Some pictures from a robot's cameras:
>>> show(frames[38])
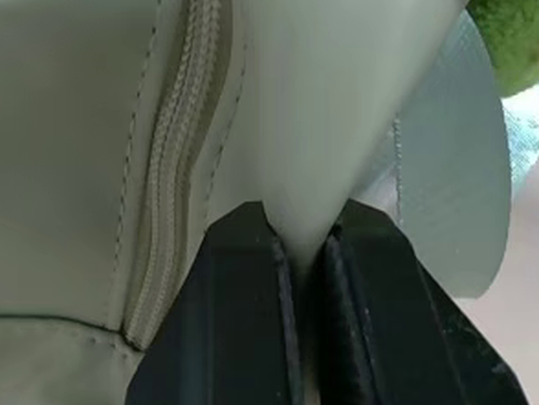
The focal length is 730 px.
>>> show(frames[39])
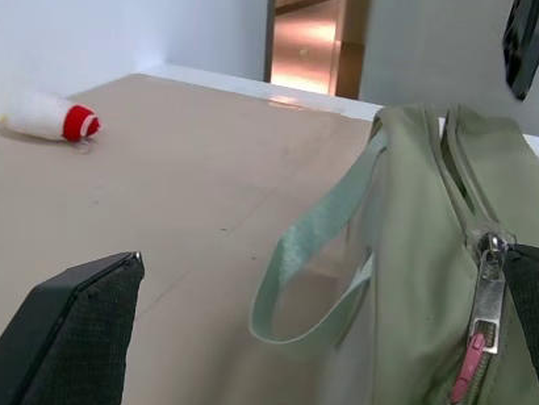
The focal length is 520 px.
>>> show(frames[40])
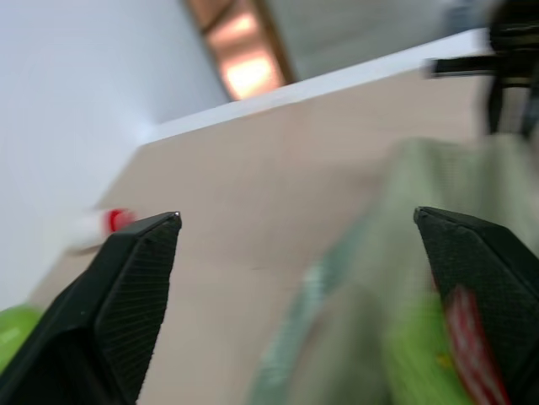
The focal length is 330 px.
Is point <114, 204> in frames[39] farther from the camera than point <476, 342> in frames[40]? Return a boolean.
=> True
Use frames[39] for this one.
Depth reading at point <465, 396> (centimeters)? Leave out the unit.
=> 14.2
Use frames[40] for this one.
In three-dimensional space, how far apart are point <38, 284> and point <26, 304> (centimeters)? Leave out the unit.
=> 3.5
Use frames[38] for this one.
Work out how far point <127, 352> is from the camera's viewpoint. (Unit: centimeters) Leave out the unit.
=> 13.1
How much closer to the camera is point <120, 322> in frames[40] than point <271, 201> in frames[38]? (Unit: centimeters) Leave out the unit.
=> 2.8
